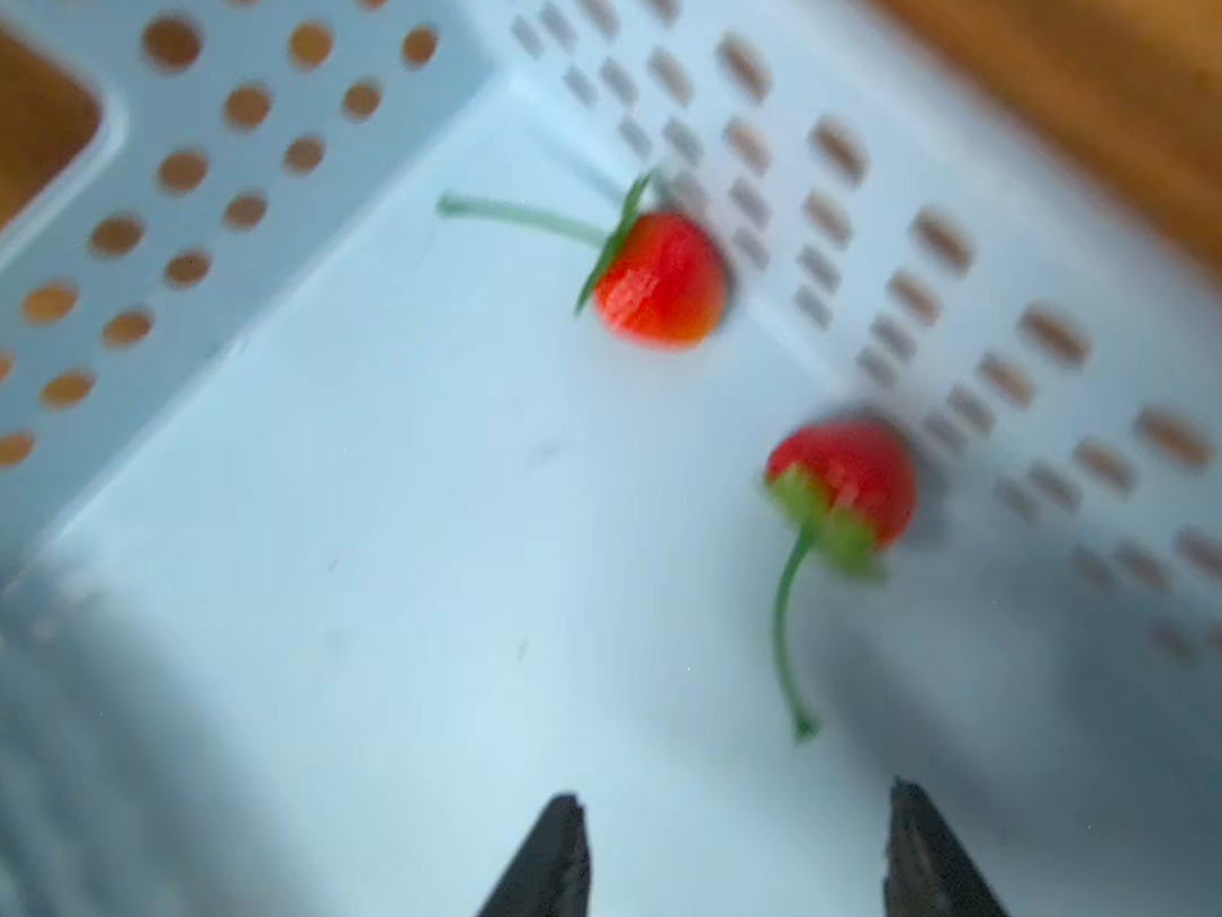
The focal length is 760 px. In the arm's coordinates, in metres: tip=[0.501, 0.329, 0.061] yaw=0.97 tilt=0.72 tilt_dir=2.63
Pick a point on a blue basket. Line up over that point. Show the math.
Blue basket: pixel (323, 548)
Spot straight below the gripper: (730, 767)
Error right in the image ≈ -0.083 m
Error up in the image ≈ 0.036 m
Image right, in the arm's axes = (cos(yaw), sin(yaw)) = (cos(0.97), sin(0.97)) = (0.565, 0.825)
Image up, in the arm's axes = (-sin(yaw), cos(yaw)) = (-0.825, 0.565)
Move = error right · image right + error up · image up = -0.083 · (0.565, 0.825) + 0.036 · (-0.825, 0.565) = (-0.077, -0.048) m
New position = tip + move = (0.501, 0.329) + (-0.077, -0.048) = (0.424, 0.281) m
Length of the move = √((-0.077)² + (-0.048)²) = 0.091 m
Lined up to begin with (within 0.02 m)? 0.091 ≥ 0.02, so no
